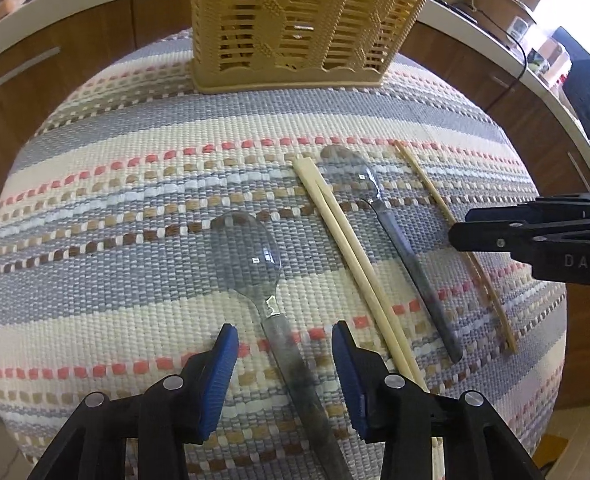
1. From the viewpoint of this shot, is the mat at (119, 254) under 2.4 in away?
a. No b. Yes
a
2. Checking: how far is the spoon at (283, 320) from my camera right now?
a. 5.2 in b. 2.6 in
a
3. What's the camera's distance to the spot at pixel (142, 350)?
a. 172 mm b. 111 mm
b
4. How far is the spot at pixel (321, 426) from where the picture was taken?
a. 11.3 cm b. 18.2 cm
a
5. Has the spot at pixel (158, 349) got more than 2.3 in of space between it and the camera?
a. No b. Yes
b
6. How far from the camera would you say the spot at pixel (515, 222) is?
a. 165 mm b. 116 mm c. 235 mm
b
